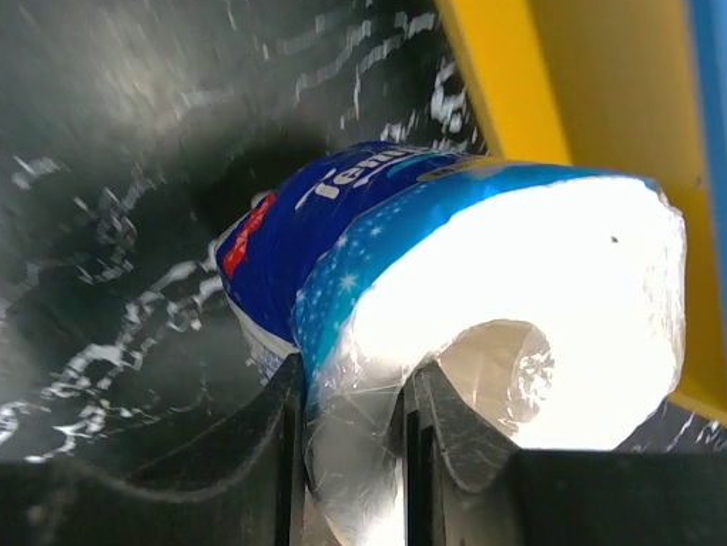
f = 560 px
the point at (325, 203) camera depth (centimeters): 15.4
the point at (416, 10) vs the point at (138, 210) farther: point at (416, 10)
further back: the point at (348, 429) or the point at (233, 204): point at (233, 204)
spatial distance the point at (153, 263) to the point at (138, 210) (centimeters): 2.4
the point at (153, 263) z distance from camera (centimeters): 25.2
